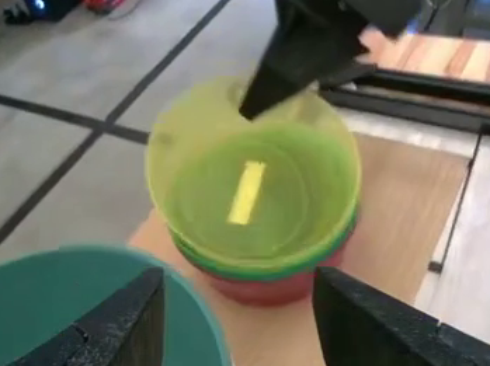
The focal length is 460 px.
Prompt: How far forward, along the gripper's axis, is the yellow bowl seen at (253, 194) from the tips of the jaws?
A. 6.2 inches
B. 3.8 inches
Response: A

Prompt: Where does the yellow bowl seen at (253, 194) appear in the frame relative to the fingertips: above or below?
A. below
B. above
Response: B

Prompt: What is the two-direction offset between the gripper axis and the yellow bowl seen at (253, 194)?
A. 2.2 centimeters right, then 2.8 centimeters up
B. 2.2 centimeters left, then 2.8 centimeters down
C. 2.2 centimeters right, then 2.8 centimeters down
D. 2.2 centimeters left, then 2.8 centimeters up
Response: C

